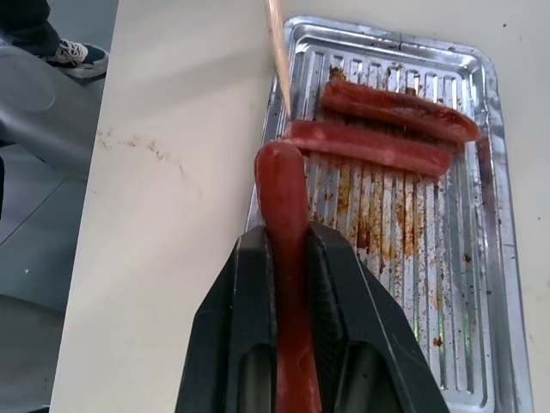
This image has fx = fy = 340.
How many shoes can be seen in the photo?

There is one shoe in view.

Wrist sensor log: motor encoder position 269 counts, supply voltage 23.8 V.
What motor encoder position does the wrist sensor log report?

The motor encoder position is 269 counts.

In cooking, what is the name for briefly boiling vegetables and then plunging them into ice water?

Blanching

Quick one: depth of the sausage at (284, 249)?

87 mm

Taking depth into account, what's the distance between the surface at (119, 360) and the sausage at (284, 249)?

119 mm

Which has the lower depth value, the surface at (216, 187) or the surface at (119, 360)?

the surface at (119, 360)

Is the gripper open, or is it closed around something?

The gripper is closed around something.

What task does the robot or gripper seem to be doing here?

Moving sausages with a gripper

